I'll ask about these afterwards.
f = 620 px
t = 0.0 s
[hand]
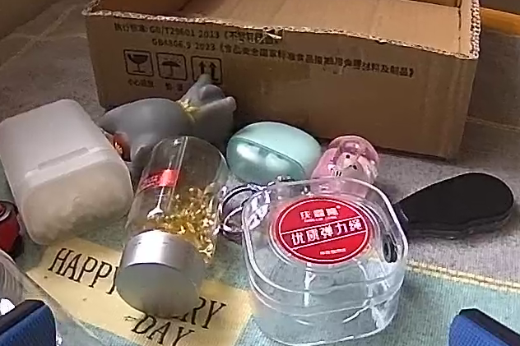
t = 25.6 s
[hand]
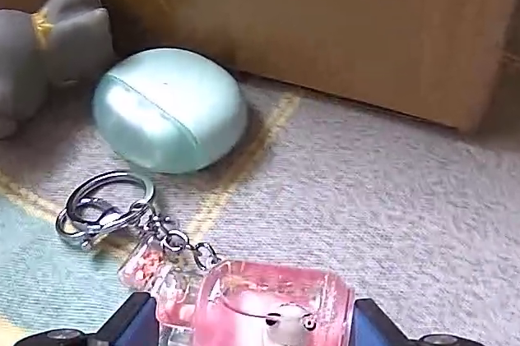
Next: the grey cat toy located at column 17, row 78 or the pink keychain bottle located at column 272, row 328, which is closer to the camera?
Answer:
pink keychain bottle
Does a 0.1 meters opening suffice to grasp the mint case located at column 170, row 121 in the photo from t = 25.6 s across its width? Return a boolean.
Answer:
true
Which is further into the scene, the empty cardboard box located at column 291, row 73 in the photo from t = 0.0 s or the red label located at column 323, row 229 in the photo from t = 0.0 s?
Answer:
empty cardboard box
